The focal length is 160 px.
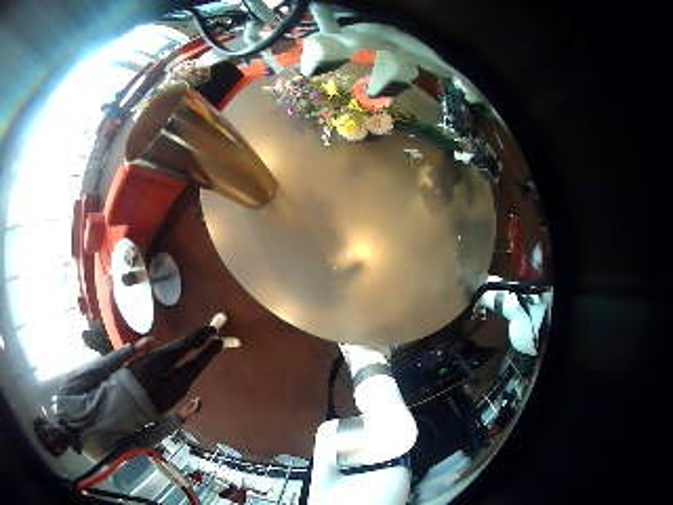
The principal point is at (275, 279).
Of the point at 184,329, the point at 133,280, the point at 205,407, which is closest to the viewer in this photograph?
the point at 133,280

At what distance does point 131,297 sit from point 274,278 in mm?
1538

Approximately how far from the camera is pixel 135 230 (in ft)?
3.813

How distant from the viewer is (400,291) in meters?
0.285

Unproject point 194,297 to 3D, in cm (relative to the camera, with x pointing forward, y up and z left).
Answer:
(152.9, -18.0, 81.8)

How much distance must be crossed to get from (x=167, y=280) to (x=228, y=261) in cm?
150.1

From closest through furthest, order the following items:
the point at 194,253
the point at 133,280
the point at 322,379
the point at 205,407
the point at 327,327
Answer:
1. the point at 327,327
2. the point at 133,280
3. the point at 322,379
4. the point at 194,253
5. the point at 205,407

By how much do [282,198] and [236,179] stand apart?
14.3 cm

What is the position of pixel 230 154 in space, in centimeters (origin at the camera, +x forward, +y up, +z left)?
(16.5, 16.3, 5.5)

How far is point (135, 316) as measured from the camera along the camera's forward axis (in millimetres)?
1149

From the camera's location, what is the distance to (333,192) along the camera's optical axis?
0.961 ft

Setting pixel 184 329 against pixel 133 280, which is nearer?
pixel 133 280

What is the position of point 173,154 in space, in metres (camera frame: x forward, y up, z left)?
(0.115, 0.129, 0.102)

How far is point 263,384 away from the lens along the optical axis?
1.462 metres

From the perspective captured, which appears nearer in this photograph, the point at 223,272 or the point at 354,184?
the point at 354,184

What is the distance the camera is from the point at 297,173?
0.306 m

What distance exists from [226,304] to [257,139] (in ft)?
4.303

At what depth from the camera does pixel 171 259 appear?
143.3 cm

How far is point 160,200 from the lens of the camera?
3.721 feet

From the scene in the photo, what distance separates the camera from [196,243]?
141.2 cm

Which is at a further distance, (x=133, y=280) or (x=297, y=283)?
(x=133, y=280)

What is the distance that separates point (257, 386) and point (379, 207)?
5.974ft

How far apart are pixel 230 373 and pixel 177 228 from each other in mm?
1685
